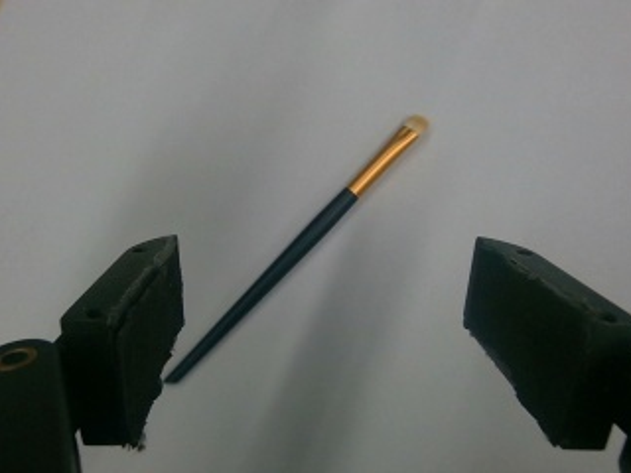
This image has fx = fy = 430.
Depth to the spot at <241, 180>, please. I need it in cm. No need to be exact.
19 centimetres
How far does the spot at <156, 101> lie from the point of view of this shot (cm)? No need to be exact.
20 centimetres
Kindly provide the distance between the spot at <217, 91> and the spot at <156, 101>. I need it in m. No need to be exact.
0.03 metres
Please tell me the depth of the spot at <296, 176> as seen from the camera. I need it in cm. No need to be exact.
18 centimetres
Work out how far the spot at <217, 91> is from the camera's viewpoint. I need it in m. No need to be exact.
0.19 metres
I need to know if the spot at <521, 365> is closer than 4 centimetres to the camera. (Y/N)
N
